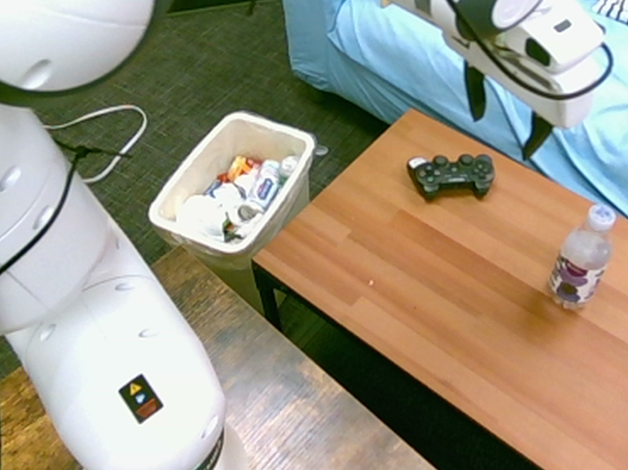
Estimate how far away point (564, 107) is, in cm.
65.8
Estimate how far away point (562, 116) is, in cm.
67.1
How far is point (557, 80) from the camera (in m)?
0.640
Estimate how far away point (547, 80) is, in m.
0.670
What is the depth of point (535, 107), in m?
0.717
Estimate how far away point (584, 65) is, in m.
0.641
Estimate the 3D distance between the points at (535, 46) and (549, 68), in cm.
2.7
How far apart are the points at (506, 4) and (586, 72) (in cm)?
14.6
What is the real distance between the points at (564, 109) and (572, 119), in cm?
1.6
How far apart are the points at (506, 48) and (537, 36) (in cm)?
5.6
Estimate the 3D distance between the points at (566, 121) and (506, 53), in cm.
9.8
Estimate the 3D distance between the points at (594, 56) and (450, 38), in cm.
18.7
